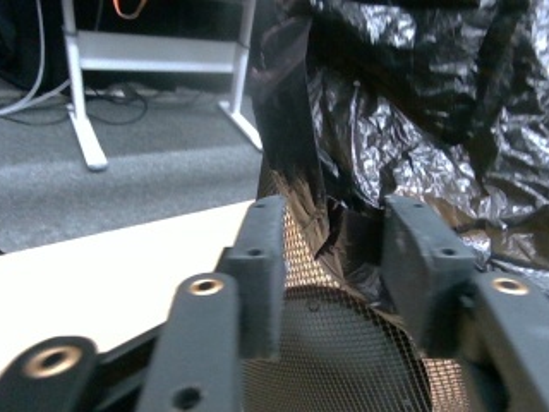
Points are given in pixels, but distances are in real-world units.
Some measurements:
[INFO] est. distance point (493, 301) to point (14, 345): 37.5 cm
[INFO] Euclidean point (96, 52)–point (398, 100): 171.2 cm
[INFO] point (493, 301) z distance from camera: 5.9 cm
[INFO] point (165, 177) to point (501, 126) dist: 146.1 cm
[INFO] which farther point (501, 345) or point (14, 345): point (14, 345)
